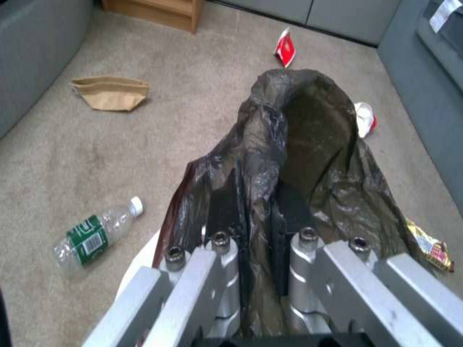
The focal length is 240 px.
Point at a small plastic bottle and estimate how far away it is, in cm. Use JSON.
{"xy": [89, 239], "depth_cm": 46.1}
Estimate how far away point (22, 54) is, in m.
0.612
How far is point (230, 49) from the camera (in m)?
1.050
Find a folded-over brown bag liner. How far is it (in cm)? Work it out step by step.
Position in the image: (106, 93)
Edges: (77, 91), (146, 95)
Size in pixels = sqrt((146 - 77)^2 + (95 - 91)^2) = 69 px
Real size ≈ 20.1 cm
Distance from the camera = focal length * real size / size in pixels = 240 * 20.1 / 69 = 69.9 cm
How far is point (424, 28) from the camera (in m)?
0.962
